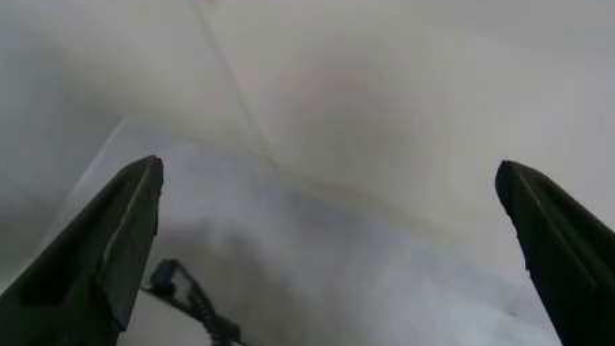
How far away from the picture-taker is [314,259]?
2.580 feet

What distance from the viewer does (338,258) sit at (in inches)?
30.71

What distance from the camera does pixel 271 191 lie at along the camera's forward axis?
0.85 meters

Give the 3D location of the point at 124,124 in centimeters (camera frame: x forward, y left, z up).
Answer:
(94.7, 39.1, 10.3)

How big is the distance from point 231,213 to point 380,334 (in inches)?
13.46

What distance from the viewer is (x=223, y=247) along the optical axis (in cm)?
82.1

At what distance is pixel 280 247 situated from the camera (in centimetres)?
80.4

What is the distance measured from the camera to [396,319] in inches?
28.76

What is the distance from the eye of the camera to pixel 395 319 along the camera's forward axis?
73.1 centimetres

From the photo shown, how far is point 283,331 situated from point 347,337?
10.8 cm

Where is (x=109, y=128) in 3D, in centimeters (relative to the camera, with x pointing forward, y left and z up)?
(92.7, 41.4, 9.2)

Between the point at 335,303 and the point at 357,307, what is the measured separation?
0.04 m

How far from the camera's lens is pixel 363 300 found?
74.9cm

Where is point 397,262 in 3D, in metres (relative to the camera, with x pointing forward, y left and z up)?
(0.762, -0.154, -0.152)

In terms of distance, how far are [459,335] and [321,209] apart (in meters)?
0.31

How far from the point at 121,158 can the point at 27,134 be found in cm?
18.3

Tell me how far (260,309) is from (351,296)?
160mm

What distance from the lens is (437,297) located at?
732 mm
